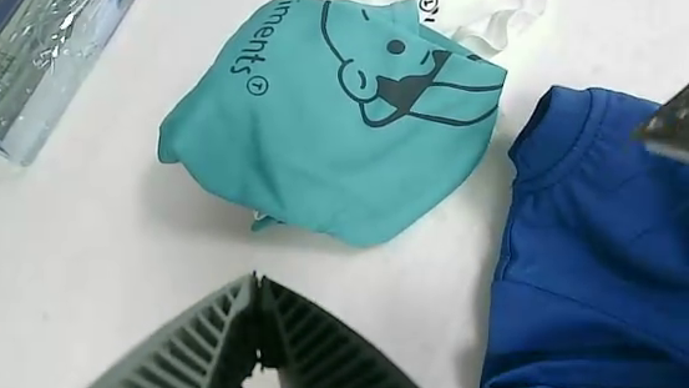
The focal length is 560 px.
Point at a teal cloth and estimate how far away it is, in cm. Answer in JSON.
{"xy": [338, 116], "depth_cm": 30.8}
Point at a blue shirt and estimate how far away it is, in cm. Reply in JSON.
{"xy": [584, 379], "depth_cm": 24.7}
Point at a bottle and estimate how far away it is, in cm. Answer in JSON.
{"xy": [75, 8], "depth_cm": 46.9}
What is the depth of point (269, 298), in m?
0.12
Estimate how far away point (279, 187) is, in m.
0.31
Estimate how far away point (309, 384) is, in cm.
9.6
